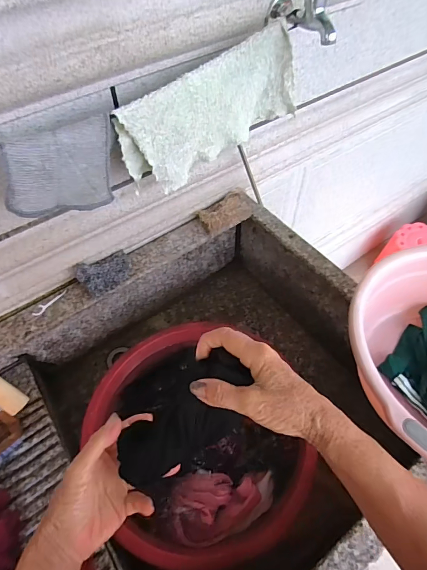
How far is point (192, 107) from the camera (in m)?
0.519
